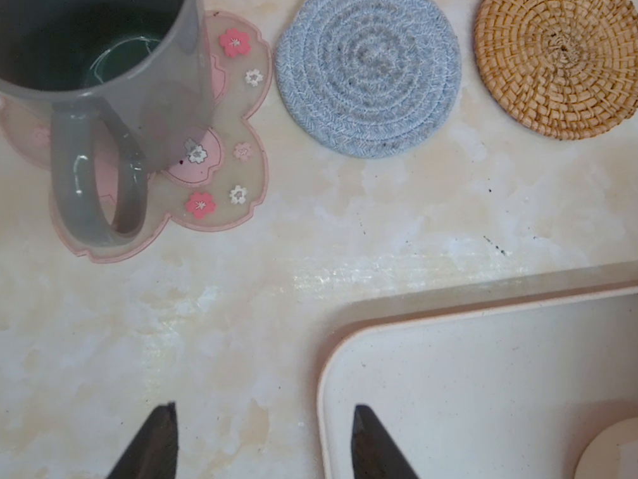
Query: The tray seen at (455, 369) is the destination. Which way should the pink flower coaster seen at (231, 177) be pushed: left or right?
Result: Right.
Query: In the image, to move the tray seen at (455, 369) to the pink flower coaster seen at (231, 177), is the direction down or up?
Result: Up.
